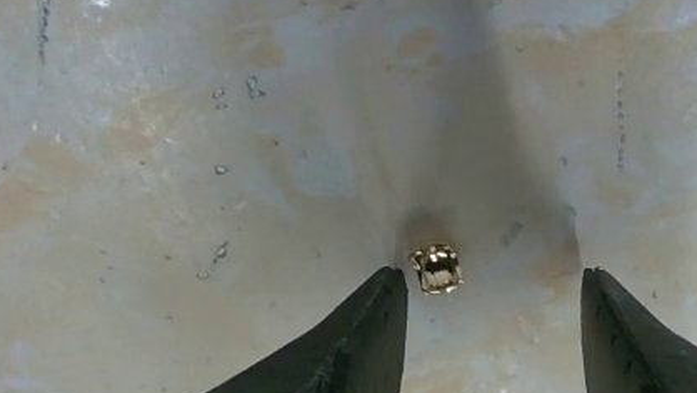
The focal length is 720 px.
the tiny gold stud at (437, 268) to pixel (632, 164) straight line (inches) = 1.8
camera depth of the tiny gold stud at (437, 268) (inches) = 6.0
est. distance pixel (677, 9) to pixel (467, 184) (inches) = 2.1
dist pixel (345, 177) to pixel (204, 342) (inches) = 2.1
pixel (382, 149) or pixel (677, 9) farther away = pixel (382, 149)
